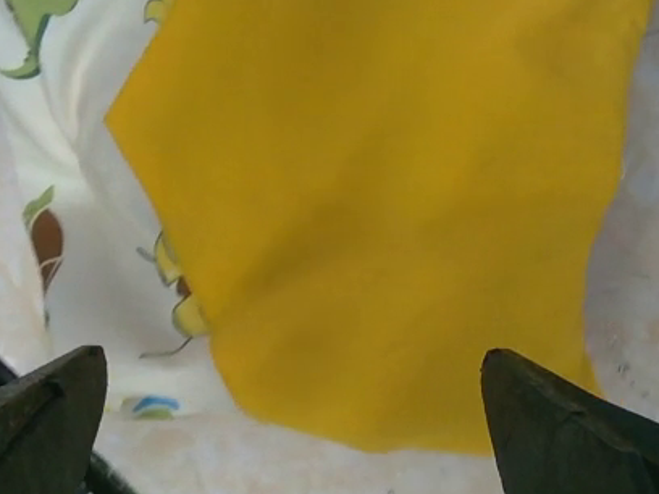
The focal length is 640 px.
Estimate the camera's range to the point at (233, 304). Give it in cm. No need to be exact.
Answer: ~21 cm
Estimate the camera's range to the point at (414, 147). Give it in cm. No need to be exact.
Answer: ~20 cm
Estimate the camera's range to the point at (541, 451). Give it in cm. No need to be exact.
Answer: ~11 cm
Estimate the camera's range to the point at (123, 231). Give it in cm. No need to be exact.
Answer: ~23 cm
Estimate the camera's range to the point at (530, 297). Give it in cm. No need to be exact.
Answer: ~21 cm
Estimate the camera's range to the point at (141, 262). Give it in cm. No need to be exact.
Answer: ~22 cm
